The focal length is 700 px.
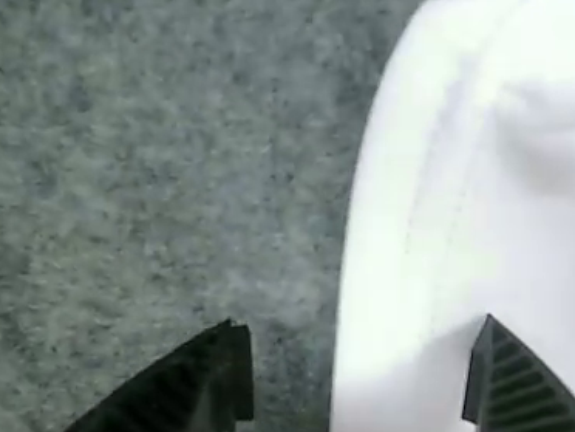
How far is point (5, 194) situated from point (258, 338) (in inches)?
2.07

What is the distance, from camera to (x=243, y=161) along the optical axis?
0.391ft

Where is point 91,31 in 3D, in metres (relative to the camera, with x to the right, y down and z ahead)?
(-0.031, -0.029, 0.111)

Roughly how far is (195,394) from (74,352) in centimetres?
3.7

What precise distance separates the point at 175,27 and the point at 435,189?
0.049 metres

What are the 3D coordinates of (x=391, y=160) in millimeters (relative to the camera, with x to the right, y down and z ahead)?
(17, -9, 115)

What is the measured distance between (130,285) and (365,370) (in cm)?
4.7

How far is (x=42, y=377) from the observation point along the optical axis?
0.456ft

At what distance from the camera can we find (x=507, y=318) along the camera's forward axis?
12.5 centimetres

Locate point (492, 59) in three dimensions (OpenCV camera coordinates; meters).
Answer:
(0.031, -0.023, 0.106)

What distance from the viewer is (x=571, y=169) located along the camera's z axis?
11.3cm

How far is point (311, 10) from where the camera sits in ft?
0.358

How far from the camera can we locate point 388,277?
0.123 metres

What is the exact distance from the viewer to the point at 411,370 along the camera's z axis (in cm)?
13.0

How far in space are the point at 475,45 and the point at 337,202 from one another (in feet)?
0.110

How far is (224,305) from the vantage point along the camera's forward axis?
0.429 ft

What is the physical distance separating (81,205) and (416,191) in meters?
0.058

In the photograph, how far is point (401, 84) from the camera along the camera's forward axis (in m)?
0.110
